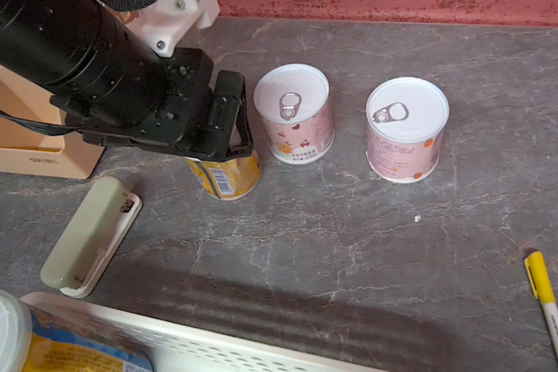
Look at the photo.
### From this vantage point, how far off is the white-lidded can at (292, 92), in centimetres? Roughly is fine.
37 cm

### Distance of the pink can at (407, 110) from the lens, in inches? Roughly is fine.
14 in

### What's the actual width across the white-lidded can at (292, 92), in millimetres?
67 mm

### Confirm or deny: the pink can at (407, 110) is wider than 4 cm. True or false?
true

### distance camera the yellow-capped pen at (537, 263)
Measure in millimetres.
316 mm

